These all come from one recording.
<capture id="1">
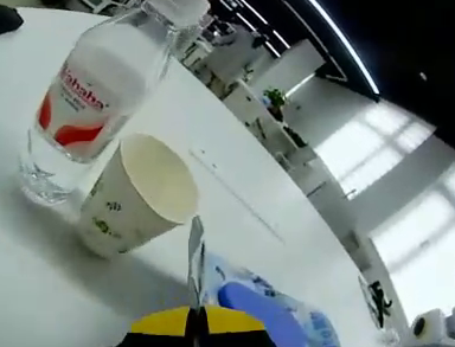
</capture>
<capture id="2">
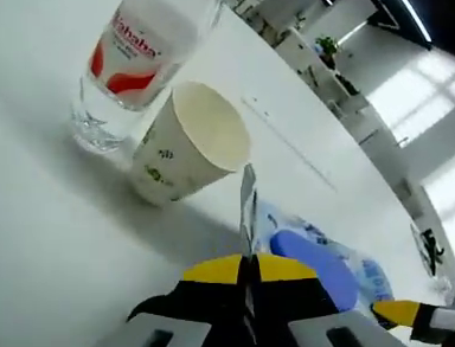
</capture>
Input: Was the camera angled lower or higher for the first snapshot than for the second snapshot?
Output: Higher
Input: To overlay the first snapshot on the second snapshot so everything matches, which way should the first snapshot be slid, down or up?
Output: Up
